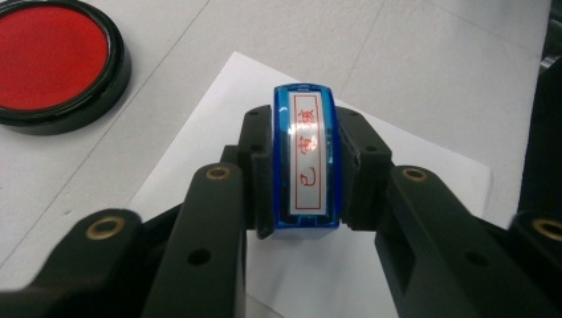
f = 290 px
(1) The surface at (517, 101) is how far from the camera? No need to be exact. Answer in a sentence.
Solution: The camera is 168 millimetres from the surface at (517, 101).
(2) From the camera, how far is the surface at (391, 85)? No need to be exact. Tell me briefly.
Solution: Depth: 159 millimetres.
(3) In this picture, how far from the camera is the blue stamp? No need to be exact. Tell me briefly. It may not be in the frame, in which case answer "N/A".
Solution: Depth: 94 millimetres.
